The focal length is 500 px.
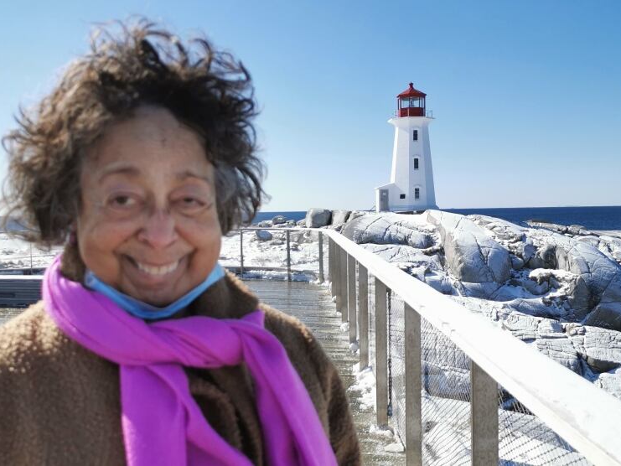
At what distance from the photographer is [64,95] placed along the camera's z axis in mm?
1143

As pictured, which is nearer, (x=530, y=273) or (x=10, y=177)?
(x=10, y=177)

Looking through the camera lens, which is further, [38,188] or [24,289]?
[24,289]

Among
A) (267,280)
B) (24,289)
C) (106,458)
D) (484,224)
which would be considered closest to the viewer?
(106,458)

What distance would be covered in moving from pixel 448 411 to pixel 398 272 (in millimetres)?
1052

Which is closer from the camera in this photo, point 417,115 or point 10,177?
point 10,177

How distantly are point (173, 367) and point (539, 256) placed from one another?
45.0 ft

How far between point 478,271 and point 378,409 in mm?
9772

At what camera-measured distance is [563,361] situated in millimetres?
7601

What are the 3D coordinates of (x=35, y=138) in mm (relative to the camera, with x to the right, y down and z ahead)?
(-637, -218, 1167)

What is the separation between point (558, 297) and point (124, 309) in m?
12.7

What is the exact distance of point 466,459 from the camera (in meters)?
2.30

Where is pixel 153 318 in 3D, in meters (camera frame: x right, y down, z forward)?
(-0.37, 0.20, 1.18)

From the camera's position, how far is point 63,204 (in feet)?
4.02

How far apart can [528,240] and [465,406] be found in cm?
1224

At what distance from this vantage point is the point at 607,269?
12.4 metres

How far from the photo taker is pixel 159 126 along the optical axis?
117 cm

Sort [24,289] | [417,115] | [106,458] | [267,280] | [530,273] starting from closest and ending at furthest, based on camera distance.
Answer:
[106,458] → [24,289] → [267,280] → [530,273] → [417,115]

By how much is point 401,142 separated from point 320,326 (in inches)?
1264

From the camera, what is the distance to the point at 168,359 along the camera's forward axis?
3.52 feet

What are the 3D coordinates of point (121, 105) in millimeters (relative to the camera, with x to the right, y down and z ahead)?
(-420, -284, 1122)

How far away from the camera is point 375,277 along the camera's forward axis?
2.99 metres

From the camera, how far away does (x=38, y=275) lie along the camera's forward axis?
6.99 m
